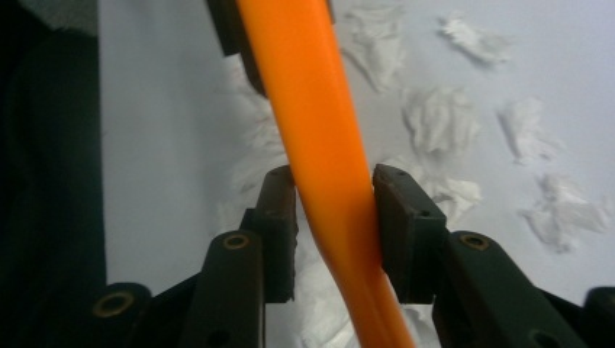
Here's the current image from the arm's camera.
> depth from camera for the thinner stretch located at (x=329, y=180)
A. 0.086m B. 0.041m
A
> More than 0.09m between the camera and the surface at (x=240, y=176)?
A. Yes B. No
A
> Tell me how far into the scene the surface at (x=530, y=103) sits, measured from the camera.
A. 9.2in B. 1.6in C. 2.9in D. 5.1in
A
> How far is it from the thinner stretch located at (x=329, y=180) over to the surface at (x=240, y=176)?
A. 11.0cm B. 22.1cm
A
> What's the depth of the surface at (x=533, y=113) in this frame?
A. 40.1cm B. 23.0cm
B
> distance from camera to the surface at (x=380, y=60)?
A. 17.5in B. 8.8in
B
